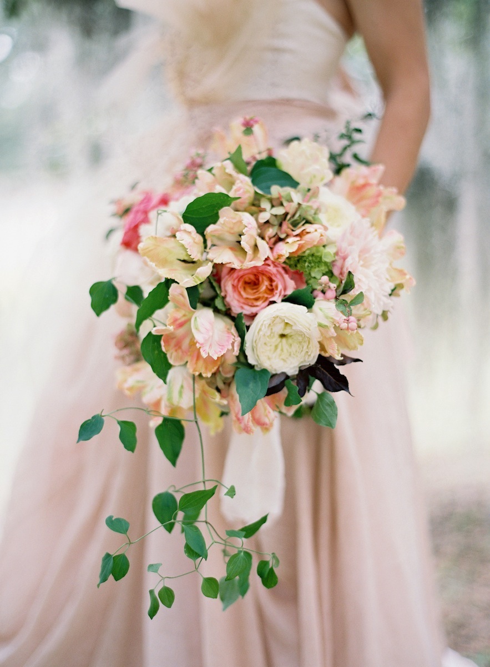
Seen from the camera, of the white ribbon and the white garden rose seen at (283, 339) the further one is the white ribbon.
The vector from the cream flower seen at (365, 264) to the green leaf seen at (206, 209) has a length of 180 millimetres.
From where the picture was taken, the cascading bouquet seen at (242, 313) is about 723 millimetres away.
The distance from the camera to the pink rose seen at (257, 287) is 717 millimetres.
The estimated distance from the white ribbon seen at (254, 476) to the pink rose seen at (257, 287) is 258 millimetres.
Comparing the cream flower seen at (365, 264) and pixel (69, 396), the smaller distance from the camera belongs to the cream flower seen at (365, 264).
